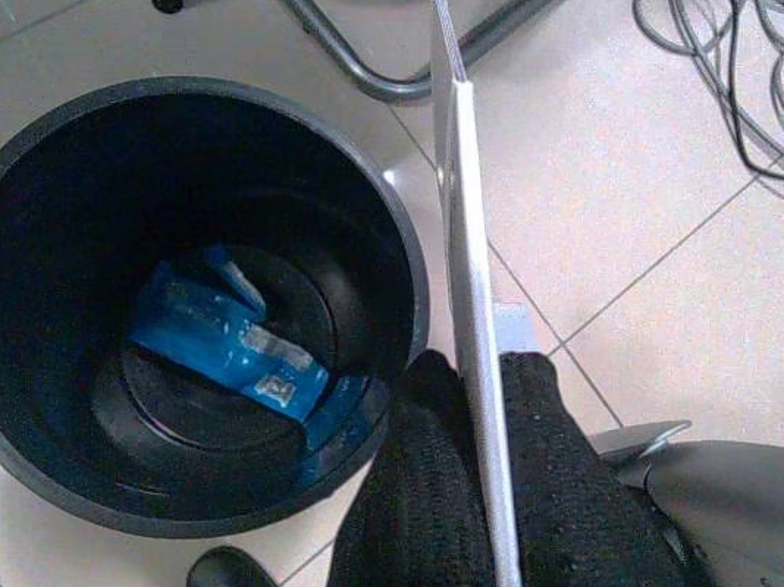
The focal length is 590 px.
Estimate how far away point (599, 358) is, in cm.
70.0
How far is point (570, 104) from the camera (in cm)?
70.8
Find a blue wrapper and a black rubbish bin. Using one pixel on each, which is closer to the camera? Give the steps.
Blue wrapper: pixel (229, 351), depth ≈ 55.3 cm
Black rubbish bin: pixel (38, 473), depth ≈ 29.8 cm
Depths: 29.8 < 55.3
Closer: black rubbish bin
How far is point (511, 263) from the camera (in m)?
0.670
